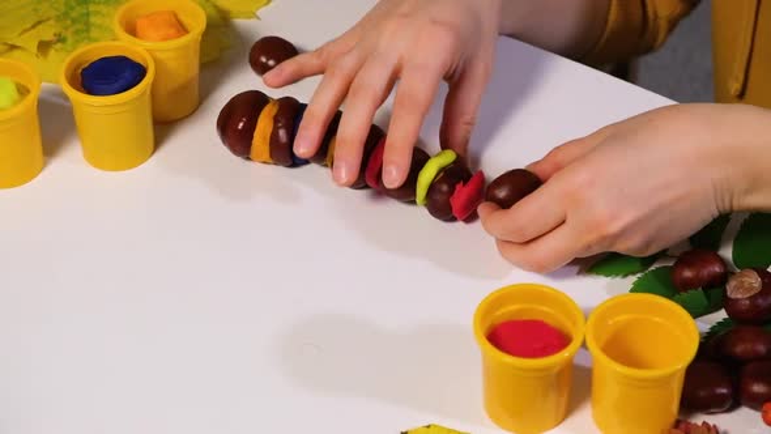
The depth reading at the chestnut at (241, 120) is 82.7 cm.
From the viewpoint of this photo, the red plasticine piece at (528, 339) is 71.6 cm away.
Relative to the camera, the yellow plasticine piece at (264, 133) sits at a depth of 82.8 cm.
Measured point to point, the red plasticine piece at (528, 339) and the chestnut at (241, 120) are 19.1 cm apart.
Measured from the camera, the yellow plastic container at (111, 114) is 81.6 cm away.
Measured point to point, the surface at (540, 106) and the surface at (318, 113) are 11.9 cm apart.
